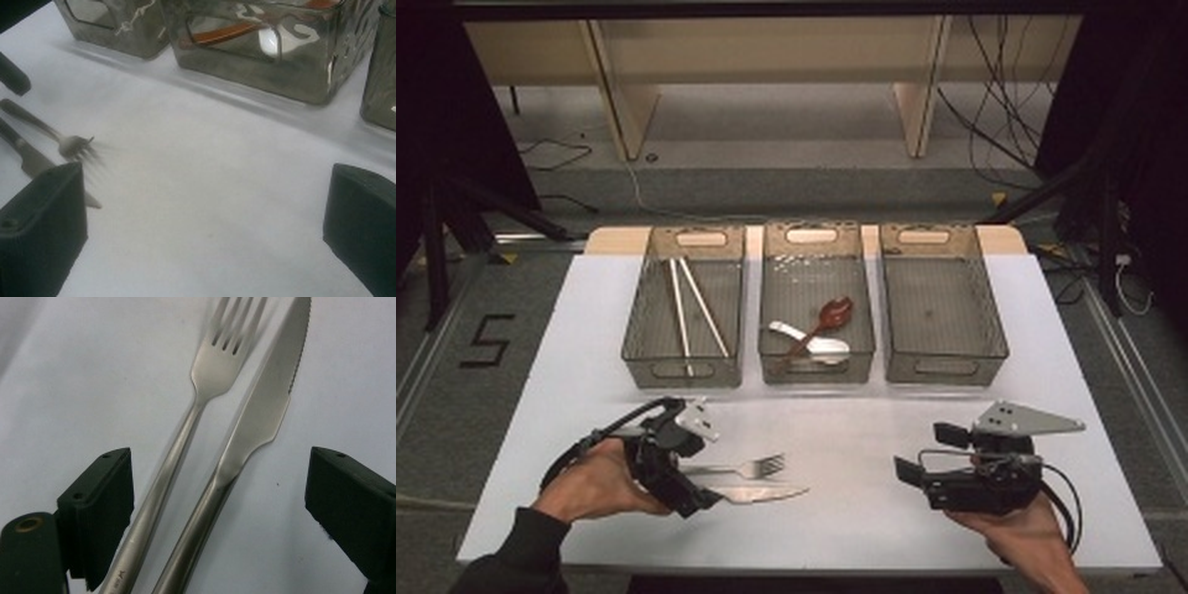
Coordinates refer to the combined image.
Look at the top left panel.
quick q: the spot at pixel <380, 160> farther from cam than the fork at <50, 133>? Return a boolean. false
At what distance from the camera does the spot at pixel <223, 288> appear in metres? approx. 0.178 m
How far off is the knife at <25, 150> from whoever took this picture in metres? approx. 0.292 m
As seen in the photo, which lies farther from the camera: the spot at pixel <242, 137> or the spot at pixel <66, 133>? the spot at pixel <66, 133>
